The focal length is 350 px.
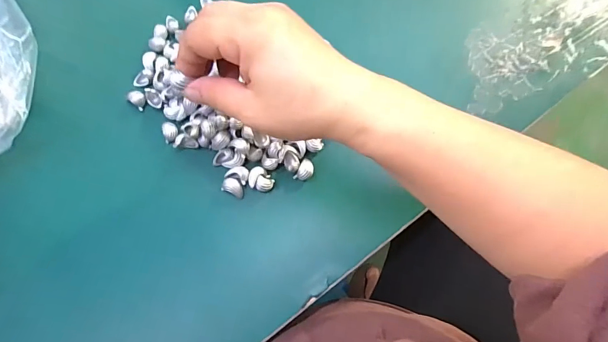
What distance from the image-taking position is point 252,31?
17.6 cm

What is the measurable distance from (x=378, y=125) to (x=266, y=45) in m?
0.071

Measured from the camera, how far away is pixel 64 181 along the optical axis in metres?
0.322

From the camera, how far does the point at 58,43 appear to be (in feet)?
1.121

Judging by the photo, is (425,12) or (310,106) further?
(425,12)

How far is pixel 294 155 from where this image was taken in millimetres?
299

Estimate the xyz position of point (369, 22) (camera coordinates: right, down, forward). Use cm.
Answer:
(6.5, -14.6, 34.6)

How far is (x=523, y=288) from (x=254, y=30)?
21.6 cm

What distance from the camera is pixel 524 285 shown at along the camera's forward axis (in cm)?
21.3

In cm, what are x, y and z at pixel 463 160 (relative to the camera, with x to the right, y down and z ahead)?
(8.7, -0.6, 19.0)

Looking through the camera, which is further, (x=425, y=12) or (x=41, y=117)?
(x=425, y=12)

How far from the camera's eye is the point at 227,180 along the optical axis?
0.294 meters

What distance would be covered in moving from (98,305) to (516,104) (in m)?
0.452

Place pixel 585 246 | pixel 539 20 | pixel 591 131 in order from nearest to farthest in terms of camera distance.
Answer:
pixel 585 246, pixel 539 20, pixel 591 131

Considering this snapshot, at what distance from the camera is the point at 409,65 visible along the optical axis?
33.2cm

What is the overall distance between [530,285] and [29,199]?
394 millimetres

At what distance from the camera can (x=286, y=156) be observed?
0.982 ft

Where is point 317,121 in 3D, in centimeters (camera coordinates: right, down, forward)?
(0.7, -2.7, 19.0)

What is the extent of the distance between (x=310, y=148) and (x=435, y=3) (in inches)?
7.94

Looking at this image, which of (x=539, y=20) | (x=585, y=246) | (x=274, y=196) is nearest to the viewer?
(x=585, y=246)

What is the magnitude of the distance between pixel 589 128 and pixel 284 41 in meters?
1.220

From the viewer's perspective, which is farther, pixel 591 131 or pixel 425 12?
pixel 591 131

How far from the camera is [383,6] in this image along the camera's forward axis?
35.2 centimetres
